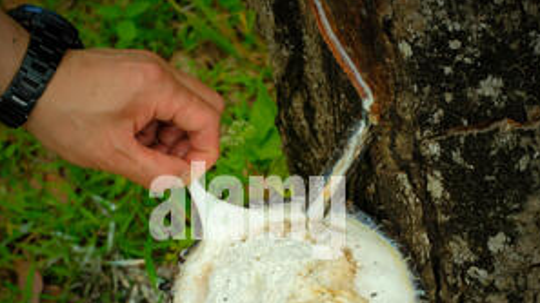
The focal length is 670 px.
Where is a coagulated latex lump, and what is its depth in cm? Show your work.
Location: (282, 296)
Edge pixels: (208, 293), (366, 300)
Apparent size = sqrt((366 - 208)^2 + (300 - 293)^2) = 158 px
True size: about 7.5 cm
Distance from the camera = focal length * true size / apparent size = 670 * 7.5 / 158 = 31.8 cm
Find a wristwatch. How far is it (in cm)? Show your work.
Location: (33, 62)
Edge pixels: (8, 124), (55, 13)
Apparent size = sqrt((55 - 8)^2 + (124 - 13)^2) = 121 px
True size: about 6.5 cm
Distance from the camera = focal length * true size / apparent size = 670 * 6.5 / 121 = 36.0 cm
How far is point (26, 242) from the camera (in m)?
0.521
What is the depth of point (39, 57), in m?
0.359
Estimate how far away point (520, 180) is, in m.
0.292
